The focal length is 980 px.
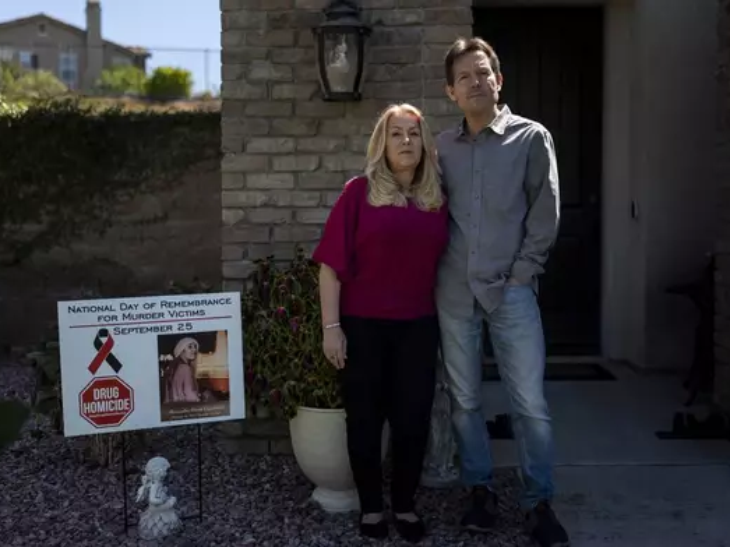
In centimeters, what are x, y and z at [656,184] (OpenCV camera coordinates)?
(193, -59, 644)

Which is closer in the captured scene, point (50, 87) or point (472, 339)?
point (472, 339)

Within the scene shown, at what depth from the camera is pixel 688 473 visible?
14.8ft

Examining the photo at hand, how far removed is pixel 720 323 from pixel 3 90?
298 inches

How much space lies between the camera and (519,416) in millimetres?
3701

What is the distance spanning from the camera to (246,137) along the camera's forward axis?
4699 mm

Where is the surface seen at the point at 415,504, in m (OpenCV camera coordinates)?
(0.21, 0.97, 4.10)

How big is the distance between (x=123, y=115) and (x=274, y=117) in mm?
3182

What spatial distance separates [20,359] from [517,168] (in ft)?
17.4

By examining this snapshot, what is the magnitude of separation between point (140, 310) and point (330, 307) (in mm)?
776

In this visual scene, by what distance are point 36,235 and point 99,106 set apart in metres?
1.16

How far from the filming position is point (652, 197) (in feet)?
21.1

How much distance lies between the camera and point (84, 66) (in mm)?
37717

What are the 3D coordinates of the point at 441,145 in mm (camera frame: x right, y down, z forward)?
(297, -494, 3779)

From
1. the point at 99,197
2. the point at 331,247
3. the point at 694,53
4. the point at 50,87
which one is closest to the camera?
the point at 331,247

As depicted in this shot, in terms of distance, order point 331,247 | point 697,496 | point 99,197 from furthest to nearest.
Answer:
1. point 99,197
2. point 697,496
3. point 331,247

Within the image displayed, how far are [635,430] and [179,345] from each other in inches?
104

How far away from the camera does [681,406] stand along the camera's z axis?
225 inches

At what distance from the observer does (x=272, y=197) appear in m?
4.70

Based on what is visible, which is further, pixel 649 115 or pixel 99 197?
pixel 99 197

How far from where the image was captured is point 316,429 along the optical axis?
4022 millimetres

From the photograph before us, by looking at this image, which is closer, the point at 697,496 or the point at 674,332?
the point at 697,496

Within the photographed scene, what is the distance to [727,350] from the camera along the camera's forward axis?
512 centimetres
